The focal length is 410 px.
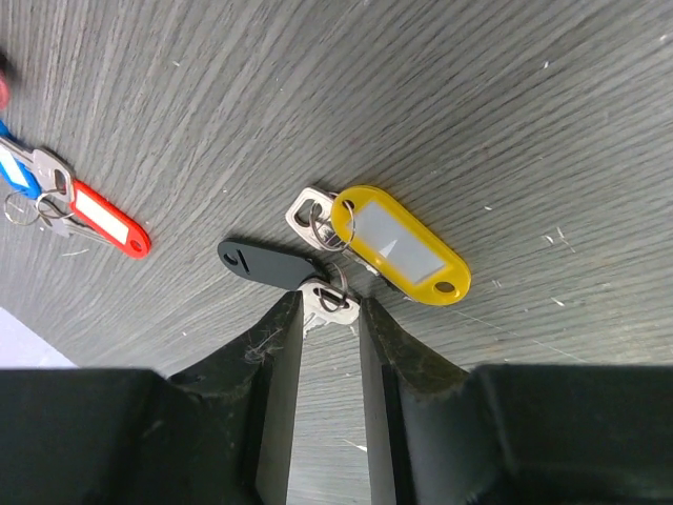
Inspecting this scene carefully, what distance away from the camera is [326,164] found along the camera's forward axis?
0.117 m

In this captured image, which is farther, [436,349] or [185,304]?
[185,304]

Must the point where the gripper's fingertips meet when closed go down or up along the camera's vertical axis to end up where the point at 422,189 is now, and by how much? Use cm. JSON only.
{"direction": "up", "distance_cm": 3.4}

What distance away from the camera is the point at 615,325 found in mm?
110

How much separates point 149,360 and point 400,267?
0.254 m

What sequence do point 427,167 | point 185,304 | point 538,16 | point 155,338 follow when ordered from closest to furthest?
1. point 538,16
2. point 427,167
3. point 185,304
4. point 155,338

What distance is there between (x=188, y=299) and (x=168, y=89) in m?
0.117

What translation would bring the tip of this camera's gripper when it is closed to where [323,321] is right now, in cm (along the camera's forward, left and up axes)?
(2.0, 0.3, -1.1)

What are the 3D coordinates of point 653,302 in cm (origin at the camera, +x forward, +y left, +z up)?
(10.1, -7.9, -1.2)

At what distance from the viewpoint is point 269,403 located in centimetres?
7.3

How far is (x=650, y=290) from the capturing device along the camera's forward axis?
0.326 feet

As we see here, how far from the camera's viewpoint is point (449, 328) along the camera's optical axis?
5.51 inches

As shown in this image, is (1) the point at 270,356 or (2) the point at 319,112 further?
(2) the point at 319,112

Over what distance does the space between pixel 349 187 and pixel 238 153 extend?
38 mm

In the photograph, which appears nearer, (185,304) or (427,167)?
(427,167)

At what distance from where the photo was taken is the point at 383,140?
0.343 feet

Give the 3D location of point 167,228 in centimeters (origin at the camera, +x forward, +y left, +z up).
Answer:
(17.7, 7.3, 1.1)

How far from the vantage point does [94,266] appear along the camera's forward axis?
24.0 centimetres

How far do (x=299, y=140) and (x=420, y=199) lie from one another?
38mm

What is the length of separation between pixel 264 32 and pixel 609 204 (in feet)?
0.294

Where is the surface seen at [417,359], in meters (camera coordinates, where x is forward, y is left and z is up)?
(0.086, -0.017, -0.022)

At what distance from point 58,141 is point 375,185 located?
14.1 cm

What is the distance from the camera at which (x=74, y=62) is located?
5.32 inches

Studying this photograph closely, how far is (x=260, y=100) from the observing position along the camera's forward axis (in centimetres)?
11.3

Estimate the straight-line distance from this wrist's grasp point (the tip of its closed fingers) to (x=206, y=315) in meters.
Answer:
0.095

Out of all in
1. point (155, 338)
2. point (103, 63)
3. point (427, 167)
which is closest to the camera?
point (427, 167)

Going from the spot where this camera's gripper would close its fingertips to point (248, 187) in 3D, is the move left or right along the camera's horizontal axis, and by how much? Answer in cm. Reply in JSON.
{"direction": "left", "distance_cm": 2.7}
